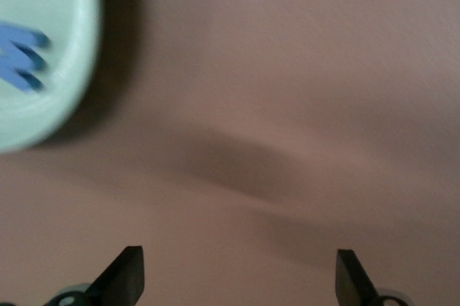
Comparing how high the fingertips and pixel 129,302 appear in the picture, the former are higher.
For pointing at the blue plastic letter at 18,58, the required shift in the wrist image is up.
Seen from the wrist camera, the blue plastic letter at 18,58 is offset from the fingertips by 13.4 cm left.
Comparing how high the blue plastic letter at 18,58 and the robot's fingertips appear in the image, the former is higher.
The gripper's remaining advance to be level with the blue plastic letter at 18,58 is 3.8 cm.
